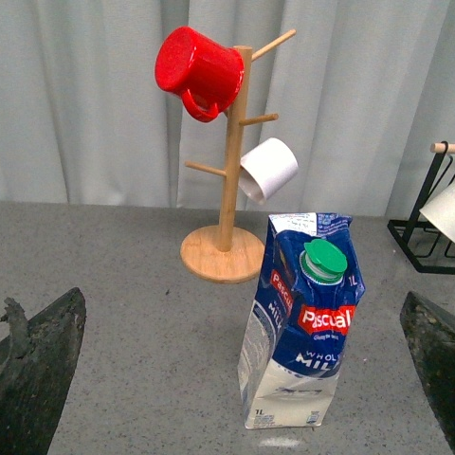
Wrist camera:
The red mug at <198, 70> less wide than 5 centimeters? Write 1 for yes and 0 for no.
0
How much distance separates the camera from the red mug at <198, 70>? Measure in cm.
37.2 centimeters.
